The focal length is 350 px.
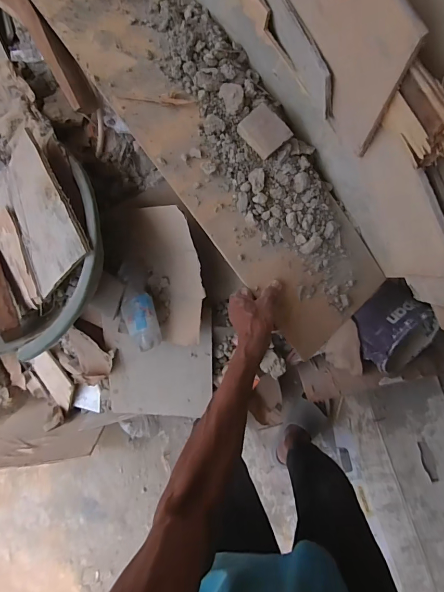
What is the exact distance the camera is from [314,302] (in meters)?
0.601

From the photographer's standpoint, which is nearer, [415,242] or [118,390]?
[415,242]

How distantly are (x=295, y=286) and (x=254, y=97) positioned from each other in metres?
0.345

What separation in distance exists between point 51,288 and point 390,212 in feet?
2.053

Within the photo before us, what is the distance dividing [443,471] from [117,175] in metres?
1.234

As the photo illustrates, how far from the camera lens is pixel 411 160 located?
1.176 feet

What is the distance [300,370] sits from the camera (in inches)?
35.52

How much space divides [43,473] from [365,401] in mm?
1275

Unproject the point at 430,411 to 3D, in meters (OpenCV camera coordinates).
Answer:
(0.642, 0.348, 1.074)

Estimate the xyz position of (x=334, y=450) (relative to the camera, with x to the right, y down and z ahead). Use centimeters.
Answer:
(35.8, 47.9, 112.9)

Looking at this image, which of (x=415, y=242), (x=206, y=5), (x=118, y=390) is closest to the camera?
(x=415, y=242)

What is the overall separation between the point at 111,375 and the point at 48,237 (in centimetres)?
37.1

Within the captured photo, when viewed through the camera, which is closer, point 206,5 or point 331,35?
point 331,35

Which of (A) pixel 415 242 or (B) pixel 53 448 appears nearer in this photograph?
(A) pixel 415 242

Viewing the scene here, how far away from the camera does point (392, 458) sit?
1091mm

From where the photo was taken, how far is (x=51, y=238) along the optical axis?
63.1cm

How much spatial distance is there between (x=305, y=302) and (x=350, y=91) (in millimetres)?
330

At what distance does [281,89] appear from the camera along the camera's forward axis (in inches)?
22.44

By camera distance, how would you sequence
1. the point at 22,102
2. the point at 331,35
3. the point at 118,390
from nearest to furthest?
the point at 331,35 < the point at 22,102 < the point at 118,390

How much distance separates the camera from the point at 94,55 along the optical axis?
554 millimetres

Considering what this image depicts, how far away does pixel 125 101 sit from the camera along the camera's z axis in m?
0.555

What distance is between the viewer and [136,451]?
140.4cm

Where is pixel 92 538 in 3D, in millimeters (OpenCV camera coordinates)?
(-506, 944, 1492)
